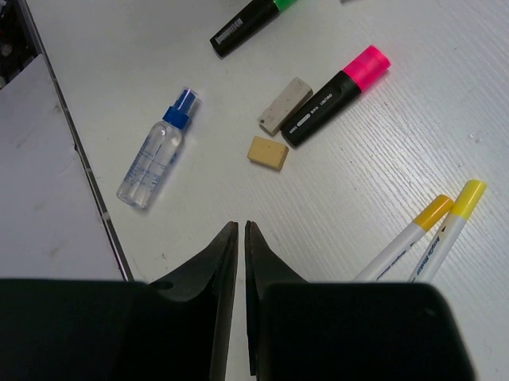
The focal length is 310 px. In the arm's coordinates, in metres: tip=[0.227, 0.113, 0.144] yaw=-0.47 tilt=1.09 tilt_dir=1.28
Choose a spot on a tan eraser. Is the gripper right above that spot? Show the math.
Tan eraser: pixel (267, 152)
Going straight down, the gripper lands at: (296, 238)
Gap right in the picture ≈ -0.022 m
Gap up in the picture ≈ 0.077 m
Picture right, in the arm's axes = (cos(yaw), sin(yaw)) = (cos(-0.47), sin(-0.47)) = (0.892, -0.453)
Picture up, in the arm's axes = (-sin(yaw), cos(yaw)) = (0.453, 0.892)
Move = gap right · picture right + gap up · picture up = -0.022 · (0.892, -0.453) + 0.077 · (0.453, 0.892) = (0.015, 0.079) m
New position = tip + move = (0.227, 0.113) + (0.015, 0.079) = (0.242, 0.192) m
Distance to move = √(0.015² + 0.079²) = 0.080 m
Lined up (within 0.02 m)? 0.080 ≥ 0.02, so no
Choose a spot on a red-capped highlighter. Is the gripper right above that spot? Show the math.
Red-capped highlighter: pixel (363, 71)
Going straight down, the gripper lands at: (296, 238)
Gap right in the picture ≈ 0.062 m
Gap up in the picture ≈ 0.138 m
Picture right, in the arm's axes = (cos(yaw), sin(yaw)) = (cos(-0.47), sin(-0.47)) = (0.892, -0.453)
Picture up, in the arm's axes = (-sin(yaw), cos(yaw)) = (0.453, 0.892)
Move = gap right · picture right + gap up · picture up = 0.062 · (0.892, -0.453) + 0.138 · (0.453, 0.892) = (0.118, 0.095) m
New position = tip + move = (0.227, 0.113) + (0.118, 0.095) = (0.345, 0.208) m
Distance to move = √(0.118² + 0.095²) = 0.151 m
Lined up (within 0.02 m)? 0.151 ≥ 0.02, so no
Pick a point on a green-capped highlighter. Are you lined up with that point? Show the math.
Green-capped highlighter: pixel (258, 12)
Going straight down, the gripper lands at: (296, 238)
Gap right in the picture ≈ -0.030 m
Gap up in the picture ≈ 0.220 m
Picture right, in the arm's axes = (cos(yaw), sin(yaw)) = (cos(-0.47), sin(-0.47)) = (0.892, -0.453)
Picture up, in the arm's axes = (-sin(yaw), cos(yaw)) = (0.453, 0.892)
Move = gap right · picture right + gap up · picture up = -0.030 · (0.892, -0.453) + 0.220 · (0.453, 0.892) = (0.073, 0.210) m
New position = tip + move = (0.227, 0.113) + (0.073, 0.210) = (0.300, 0.323) m
Distance to move = √(0.073² + 0.210²) = 0.222 m
Lined up (within 0.02 m)? 0.222 ≥ 0.02, so no
